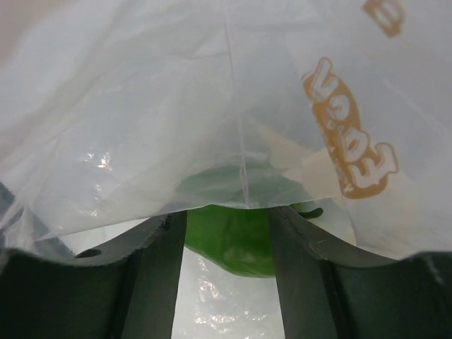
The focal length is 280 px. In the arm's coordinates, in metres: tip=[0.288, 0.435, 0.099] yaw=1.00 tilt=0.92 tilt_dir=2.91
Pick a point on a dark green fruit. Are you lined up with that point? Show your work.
Dark green fruit: pixel (229, 236)
Where the gripper would land if lowered straight down: (261, 190)
Error right in the image ≈ -0.003 m
Error up in the image ≈ -0.022 m
Image right, in the arm's axes = (cos(yaw), sin(yaw)) = (cos(1.00), sin(1.00)) = (0.540, 0.841)
Image up, in the arm's axes = (-sin(yaw), cos(yaw)) = (-0.841, 0.540)
Move = error right * image right + error up * image up = -0.003 * (0.540, 0.841) + (-0.022) * (-0.841, 0.540) = (0.017, -0.014) m
New position = tip + move = (0.288, 0.435) + (0.017, -0.014) = (0.305, 0.421) m
Distance to move = sqrt(0.017^2 + (-0.014)^2) = 0.022 m
Lined up (within 0.02 m)? 0.022 >= 0.02, so no
